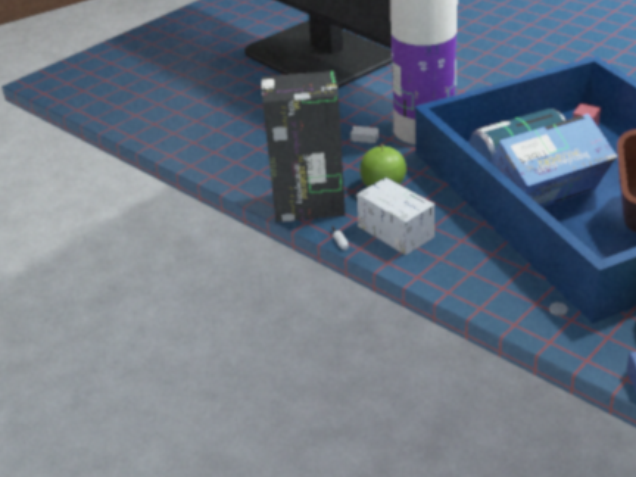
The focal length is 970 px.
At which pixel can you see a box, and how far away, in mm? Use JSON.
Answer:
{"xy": [396, 215], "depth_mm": 1143}

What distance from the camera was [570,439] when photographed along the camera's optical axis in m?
1.956

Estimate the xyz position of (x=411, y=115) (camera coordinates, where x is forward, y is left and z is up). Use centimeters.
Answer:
(133.9, -13.0, 17.1)

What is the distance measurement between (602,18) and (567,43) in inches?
4.77

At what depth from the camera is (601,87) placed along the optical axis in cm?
137.8

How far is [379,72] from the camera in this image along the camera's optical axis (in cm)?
154.5

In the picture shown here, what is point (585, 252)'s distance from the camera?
3.367 feet

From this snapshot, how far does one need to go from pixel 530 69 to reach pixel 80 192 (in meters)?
1.641

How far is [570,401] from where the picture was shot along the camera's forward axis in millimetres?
2037

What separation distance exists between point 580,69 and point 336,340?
3.410 ft

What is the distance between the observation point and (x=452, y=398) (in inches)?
81.38

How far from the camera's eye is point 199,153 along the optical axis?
1.380 meters

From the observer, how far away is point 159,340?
2.273m

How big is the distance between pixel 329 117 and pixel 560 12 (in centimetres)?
72.8

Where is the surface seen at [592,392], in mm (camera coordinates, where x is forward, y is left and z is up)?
(982, -279, -156)
